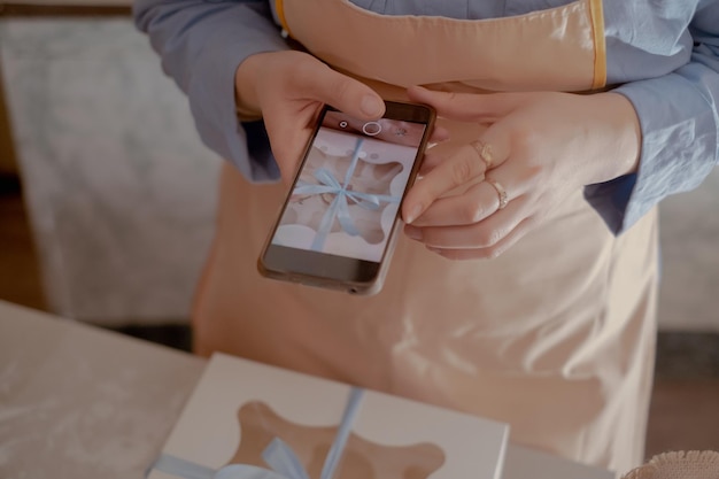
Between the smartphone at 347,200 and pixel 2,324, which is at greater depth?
pixel 2,324
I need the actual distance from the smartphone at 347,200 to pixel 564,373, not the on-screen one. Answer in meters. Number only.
0.239
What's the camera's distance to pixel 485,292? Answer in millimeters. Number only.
917
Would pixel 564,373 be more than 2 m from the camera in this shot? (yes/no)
No
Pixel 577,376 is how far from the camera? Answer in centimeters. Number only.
94.3
